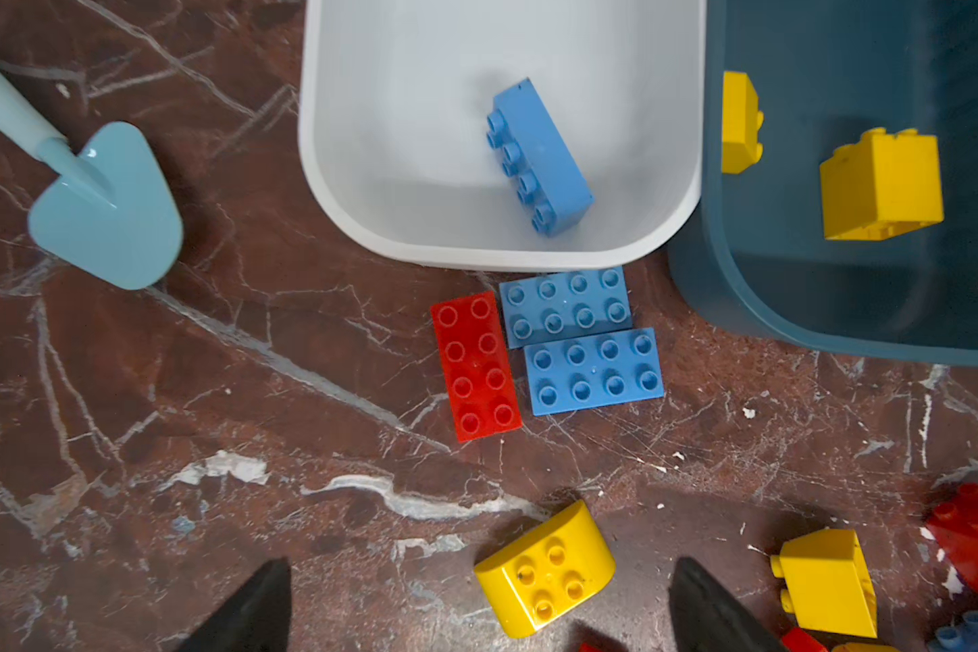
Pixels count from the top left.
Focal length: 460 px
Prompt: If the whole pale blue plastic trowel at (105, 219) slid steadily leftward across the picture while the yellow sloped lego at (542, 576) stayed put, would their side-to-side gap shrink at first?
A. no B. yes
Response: A. no

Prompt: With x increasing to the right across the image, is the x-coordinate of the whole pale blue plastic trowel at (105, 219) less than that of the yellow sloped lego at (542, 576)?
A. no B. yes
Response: B. yes

